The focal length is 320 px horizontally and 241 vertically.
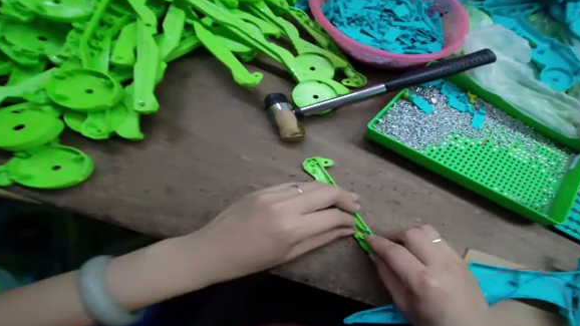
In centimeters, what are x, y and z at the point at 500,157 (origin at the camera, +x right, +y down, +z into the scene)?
(23.2, -0.9, 31.5)

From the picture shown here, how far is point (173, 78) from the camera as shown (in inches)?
14.97

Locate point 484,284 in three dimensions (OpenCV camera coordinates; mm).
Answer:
(174, 151, 259)

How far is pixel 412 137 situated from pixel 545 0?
1.050ft

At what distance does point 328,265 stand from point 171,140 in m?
0.209

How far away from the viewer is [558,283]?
0.820ft

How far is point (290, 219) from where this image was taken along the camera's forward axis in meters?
0.249

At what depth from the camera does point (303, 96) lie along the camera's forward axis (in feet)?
1.130

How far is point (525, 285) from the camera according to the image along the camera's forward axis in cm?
25.4

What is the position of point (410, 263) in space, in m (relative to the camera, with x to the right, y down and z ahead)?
(0.086, 0.098, 0.224)

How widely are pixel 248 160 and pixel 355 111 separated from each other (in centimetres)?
12.9

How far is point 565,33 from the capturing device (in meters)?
0.326

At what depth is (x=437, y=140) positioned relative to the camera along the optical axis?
0.324m

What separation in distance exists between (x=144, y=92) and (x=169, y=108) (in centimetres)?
4.0

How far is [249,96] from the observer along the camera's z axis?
36.7 centimetres

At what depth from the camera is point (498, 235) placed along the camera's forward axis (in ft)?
0.960

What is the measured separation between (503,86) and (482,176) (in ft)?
0.434

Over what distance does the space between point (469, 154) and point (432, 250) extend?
16.3cm
